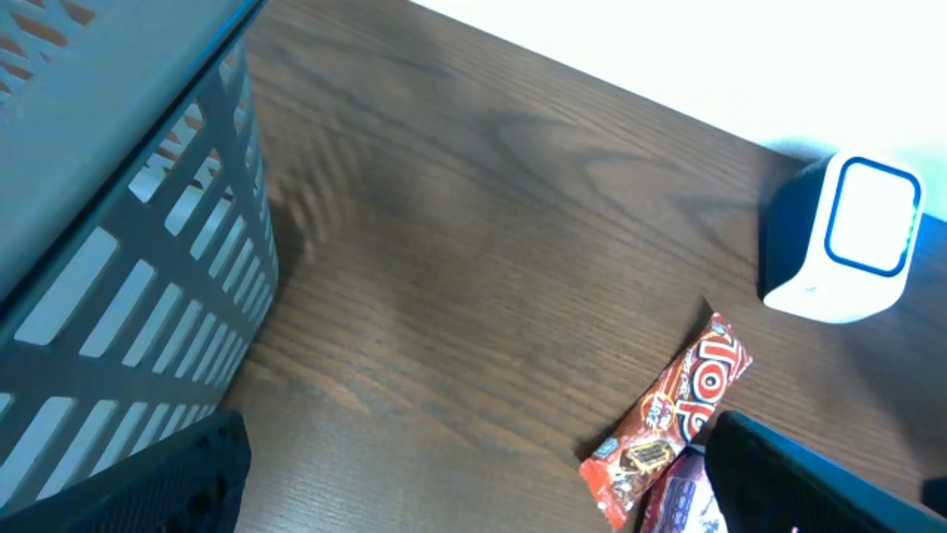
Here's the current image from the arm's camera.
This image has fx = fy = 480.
- in my own camera frame should I move up or down so I'm pointing straight at the basket at x=139, y=258
Format: JSON
- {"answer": "up"}
- tool tip to the orange-red candy bar at x=623, y=468, distance please
I need it in cm. Format: JSON
- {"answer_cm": 27.3}
- Should the jaws be shifted right to match up with the basket at x=139, y=258? Format: JSON
- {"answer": false}
